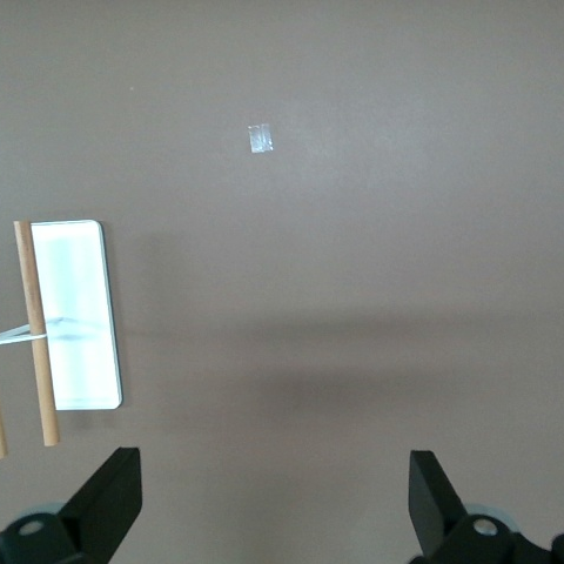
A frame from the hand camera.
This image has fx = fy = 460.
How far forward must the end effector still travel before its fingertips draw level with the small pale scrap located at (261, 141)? 38.2 cm
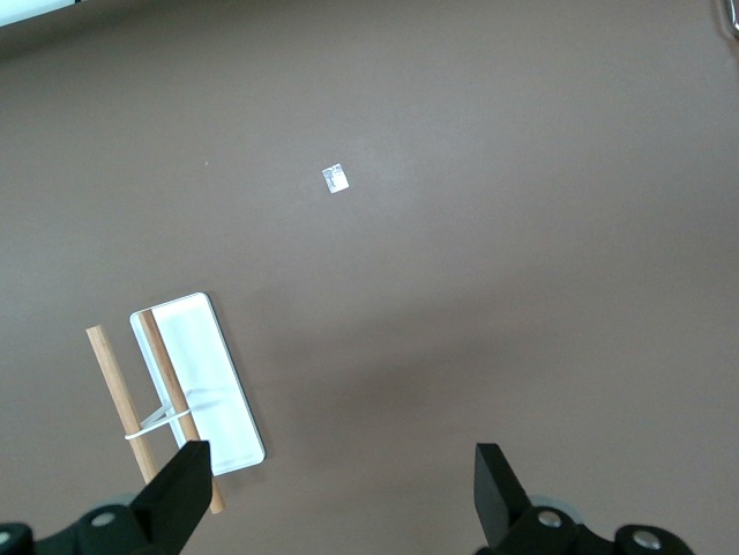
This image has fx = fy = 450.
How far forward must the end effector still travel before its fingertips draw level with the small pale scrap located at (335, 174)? 40.6 cm
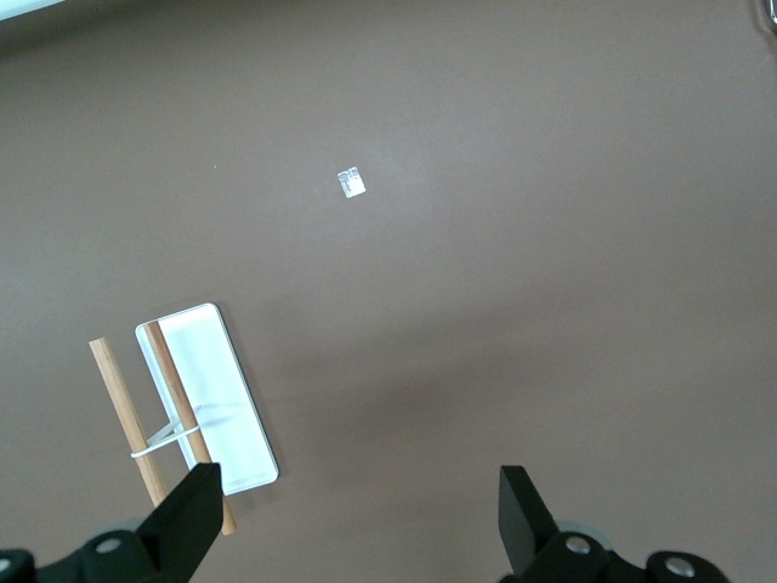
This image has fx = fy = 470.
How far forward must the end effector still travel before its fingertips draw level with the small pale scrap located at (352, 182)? 40.5 cm
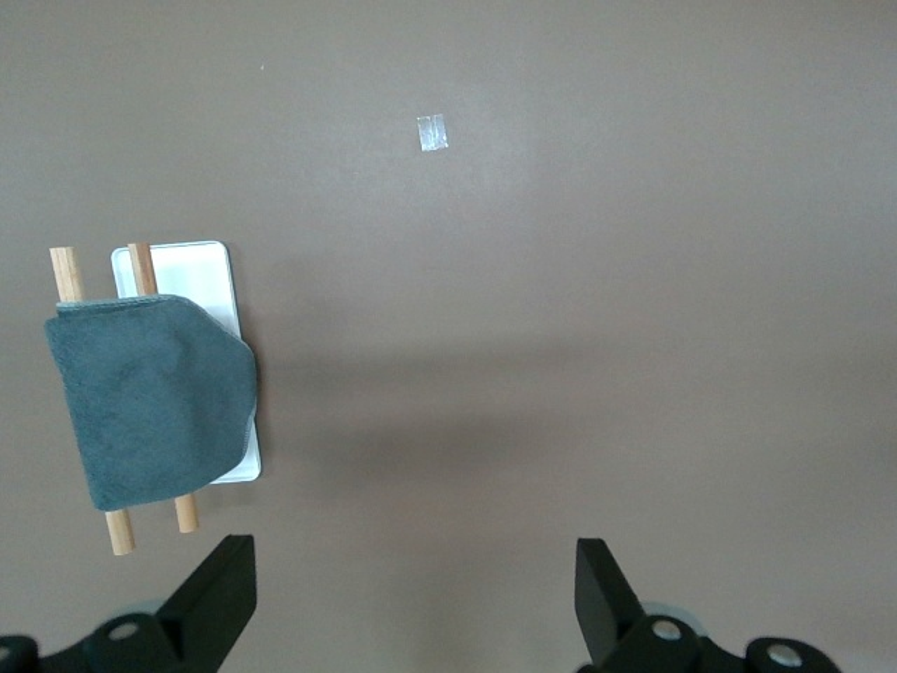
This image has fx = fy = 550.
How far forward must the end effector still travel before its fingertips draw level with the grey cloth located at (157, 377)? 25.7 cm
